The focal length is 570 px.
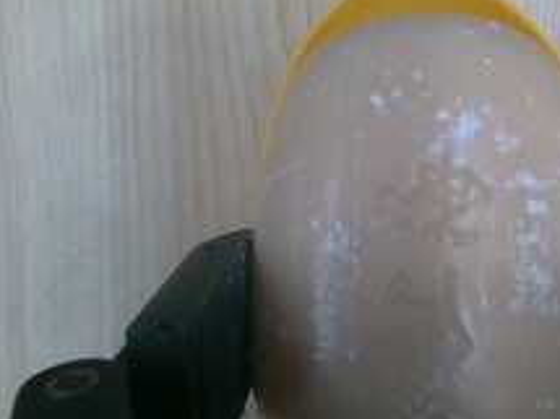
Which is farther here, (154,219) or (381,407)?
(154,219)

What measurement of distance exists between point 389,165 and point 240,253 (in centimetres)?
2.9

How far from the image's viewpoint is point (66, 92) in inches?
7.53

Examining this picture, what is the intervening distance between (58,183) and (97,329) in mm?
46

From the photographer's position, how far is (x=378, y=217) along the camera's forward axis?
68 millimetres

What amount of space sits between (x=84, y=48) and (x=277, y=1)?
0.062m

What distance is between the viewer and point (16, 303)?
0.187m

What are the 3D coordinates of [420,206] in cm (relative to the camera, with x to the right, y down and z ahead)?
(1.7, 0.0, 6.6)

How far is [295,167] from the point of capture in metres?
0.076

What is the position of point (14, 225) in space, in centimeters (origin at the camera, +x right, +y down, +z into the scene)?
(-8.0, 0.5, 19.0)

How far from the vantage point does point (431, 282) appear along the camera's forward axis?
6.4cm

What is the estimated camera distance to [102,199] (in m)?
0.186

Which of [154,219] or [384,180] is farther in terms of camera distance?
[154,219]

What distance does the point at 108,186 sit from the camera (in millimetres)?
186

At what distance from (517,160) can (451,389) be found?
0.029 m

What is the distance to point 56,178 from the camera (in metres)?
0.189
